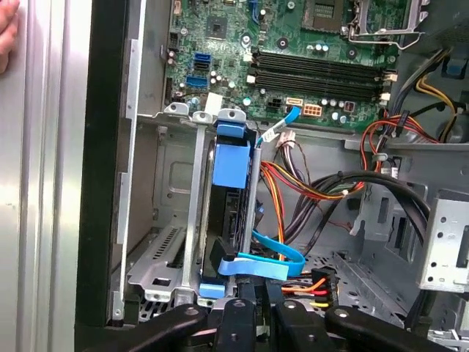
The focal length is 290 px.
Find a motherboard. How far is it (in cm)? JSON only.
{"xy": [272, 55], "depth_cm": 31.3}
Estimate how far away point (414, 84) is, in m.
0.309
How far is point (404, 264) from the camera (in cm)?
26.8
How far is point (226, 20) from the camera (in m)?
0.313
